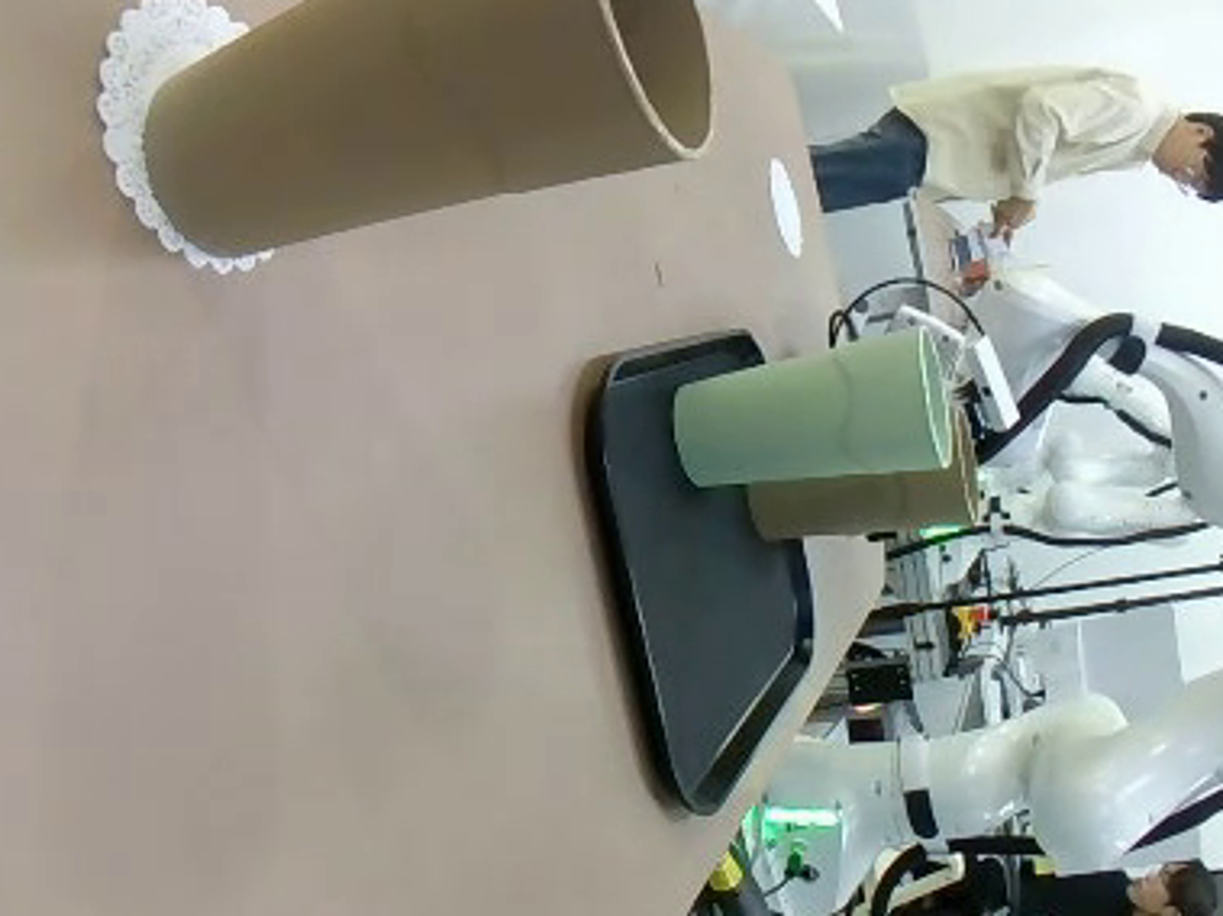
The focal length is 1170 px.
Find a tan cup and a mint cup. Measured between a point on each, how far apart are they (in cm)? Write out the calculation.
Tan cup: pixel (524, 56), depth: about 26.4 cm
Mint cup: pixel (863, 404), depth: about 65.4 cm
Difference across the image: about 14.1 cm
Depth difference = 65.4 - 26.4 = 39.0 cm
Total distance = sqrt(difference across the image^2 + depth difference^2) = sqrt(14.1^2 + 39.0^2) = 41.5 cm
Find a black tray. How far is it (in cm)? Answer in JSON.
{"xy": [717, 598], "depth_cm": 73.7}
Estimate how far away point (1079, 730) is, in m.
1.10
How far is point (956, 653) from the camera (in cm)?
284.1
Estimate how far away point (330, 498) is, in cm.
39.1
